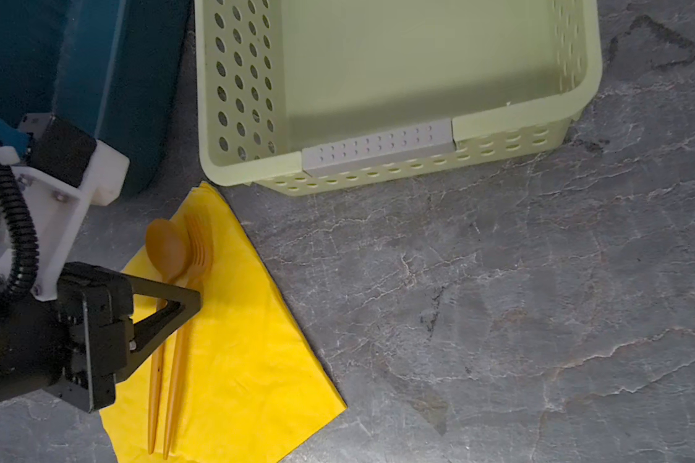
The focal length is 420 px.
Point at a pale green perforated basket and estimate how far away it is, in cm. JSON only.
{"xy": [371, 26], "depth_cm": 29.7}
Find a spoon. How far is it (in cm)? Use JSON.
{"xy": [165, 240], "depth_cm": 32.7}
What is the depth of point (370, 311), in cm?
28.9
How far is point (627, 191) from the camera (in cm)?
24.5
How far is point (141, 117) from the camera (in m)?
0.319
